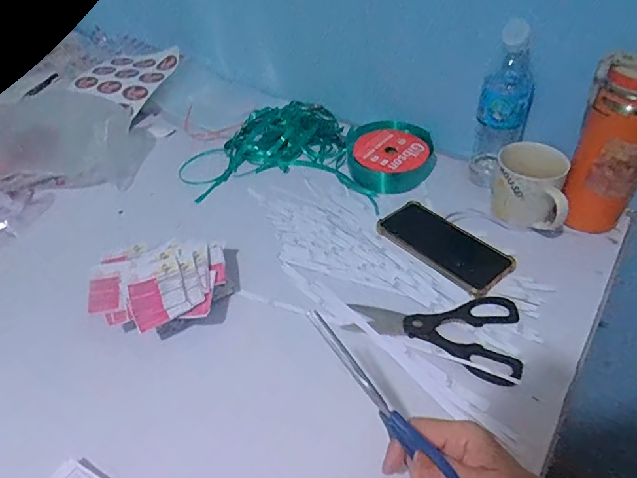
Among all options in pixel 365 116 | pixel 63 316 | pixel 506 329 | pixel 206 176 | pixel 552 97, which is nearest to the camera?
pixel 506 329

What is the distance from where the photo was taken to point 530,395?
1.503 ft

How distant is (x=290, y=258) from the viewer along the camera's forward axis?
0.606 m

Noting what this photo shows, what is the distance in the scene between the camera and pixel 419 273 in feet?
1.853

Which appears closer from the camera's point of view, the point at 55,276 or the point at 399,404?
the point at 399,404

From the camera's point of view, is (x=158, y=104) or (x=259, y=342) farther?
(x=158, y=104)

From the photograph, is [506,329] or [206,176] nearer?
[506,329]

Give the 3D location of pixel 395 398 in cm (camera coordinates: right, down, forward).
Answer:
(7.6, 15.8, 46.0)

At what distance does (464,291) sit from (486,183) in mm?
215

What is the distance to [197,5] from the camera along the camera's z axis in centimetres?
89.3

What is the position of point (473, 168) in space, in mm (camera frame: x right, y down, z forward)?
(235, -106, 702)

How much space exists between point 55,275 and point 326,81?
53.4 centimetres

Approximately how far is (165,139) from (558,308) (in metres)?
0.689

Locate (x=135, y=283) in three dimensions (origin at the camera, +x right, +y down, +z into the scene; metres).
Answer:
(-0.209, 0.051, 0.528)

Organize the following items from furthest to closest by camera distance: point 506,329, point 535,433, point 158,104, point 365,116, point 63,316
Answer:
1. point 158,104
2. point 365,116
3. point 63,316
4. point 506,329
5. point 535,433

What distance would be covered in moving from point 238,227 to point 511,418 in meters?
0.409

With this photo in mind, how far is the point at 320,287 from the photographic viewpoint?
1.873 feet

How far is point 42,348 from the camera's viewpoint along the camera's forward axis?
53.9cm

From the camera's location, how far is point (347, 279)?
0.576m

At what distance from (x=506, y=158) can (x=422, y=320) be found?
0.924 ft

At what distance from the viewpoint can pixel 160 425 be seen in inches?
18.83

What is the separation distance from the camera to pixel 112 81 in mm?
949

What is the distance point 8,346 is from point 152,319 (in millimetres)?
187
